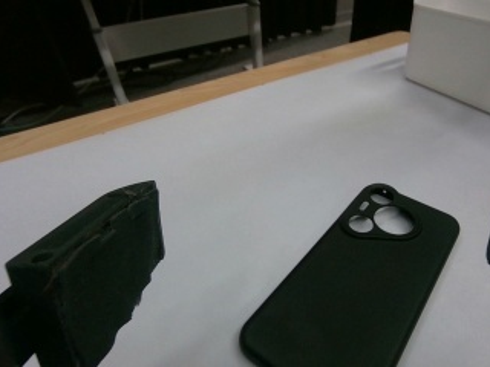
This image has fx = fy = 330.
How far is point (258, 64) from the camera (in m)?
1.879
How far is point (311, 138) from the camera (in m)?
0.342
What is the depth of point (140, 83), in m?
1.913
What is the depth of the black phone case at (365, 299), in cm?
19.0
